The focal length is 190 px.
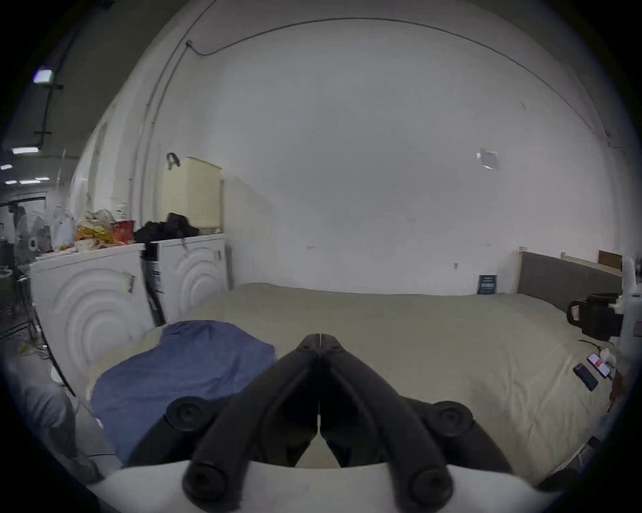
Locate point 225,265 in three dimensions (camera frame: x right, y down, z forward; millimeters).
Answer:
(-665, 55, 1209)

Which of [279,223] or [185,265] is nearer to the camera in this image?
[185,265]

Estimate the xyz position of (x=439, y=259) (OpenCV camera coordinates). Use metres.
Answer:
(0.764, 0.014, 1.070)

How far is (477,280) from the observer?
102.5cm

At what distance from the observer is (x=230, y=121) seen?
47.07 inches

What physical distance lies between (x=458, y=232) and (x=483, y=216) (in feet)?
0.82

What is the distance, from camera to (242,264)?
4.398ft

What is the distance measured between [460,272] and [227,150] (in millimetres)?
1944

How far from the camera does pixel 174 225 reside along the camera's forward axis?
31.14 inches

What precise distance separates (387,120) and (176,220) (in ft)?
4.67

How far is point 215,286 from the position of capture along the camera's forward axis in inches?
43.37

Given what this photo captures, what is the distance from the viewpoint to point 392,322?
2.400 ft

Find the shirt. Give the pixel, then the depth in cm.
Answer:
(180, 378), 34.1 cm

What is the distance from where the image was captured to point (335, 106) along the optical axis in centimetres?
104.8

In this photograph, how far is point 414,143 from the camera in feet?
3.27

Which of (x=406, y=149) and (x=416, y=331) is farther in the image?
(x=406, y=149)

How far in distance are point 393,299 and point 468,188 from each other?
0.90m

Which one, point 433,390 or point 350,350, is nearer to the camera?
point 433,390
